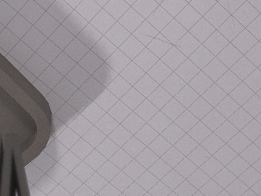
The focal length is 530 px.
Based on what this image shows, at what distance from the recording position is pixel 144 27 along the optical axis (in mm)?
321

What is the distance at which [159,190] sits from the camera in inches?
14.33

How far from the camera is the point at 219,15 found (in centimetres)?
32.2

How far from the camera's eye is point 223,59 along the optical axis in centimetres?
33.3

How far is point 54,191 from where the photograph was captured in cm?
35.8
